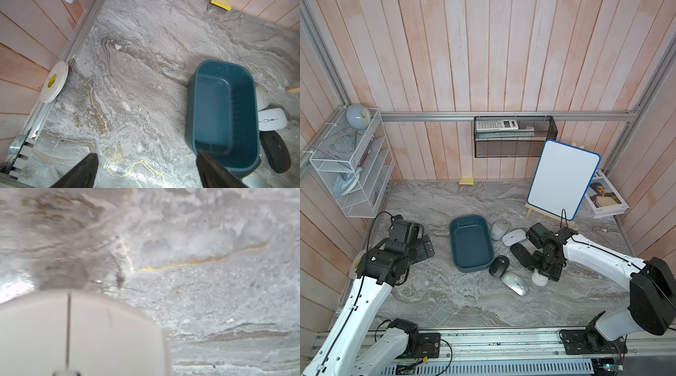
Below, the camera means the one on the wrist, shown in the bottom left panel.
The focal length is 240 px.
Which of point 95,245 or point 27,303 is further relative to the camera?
point 95,245

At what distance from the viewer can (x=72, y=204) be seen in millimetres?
111

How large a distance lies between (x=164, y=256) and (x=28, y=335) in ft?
0.306

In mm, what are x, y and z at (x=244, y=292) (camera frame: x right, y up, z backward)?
(49, -4, -166)

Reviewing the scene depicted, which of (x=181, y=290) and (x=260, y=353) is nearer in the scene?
(x=181, y=290)

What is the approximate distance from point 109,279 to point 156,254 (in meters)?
0.028

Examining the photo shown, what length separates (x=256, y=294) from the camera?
16.9 cm

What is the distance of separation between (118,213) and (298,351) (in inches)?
5.79

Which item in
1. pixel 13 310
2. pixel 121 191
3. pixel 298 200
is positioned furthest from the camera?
pixel 298 200

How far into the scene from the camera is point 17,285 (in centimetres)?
12.3

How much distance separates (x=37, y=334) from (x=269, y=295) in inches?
5.70

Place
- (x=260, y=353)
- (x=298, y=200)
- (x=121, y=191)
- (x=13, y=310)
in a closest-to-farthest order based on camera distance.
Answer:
1. (x=13, y=310)
2. (x=121, y=191)
3. (x=298, y=200)
4. (x=260, y=353)

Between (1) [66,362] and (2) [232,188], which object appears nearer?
(1) [66,362]

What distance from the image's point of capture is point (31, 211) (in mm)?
107

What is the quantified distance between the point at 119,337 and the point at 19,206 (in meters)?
0.081

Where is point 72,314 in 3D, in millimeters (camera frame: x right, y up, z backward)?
(-20, -8, -62)

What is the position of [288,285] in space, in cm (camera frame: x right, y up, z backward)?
(7.1, 0.0, -17.1)

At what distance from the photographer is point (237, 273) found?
0.158 meters

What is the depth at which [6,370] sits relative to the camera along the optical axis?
0.058 m

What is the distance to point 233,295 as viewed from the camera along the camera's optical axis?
16.5cm

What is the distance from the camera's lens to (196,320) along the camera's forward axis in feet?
0.549

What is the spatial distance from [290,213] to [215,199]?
0.038m

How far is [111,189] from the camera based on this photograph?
114mm
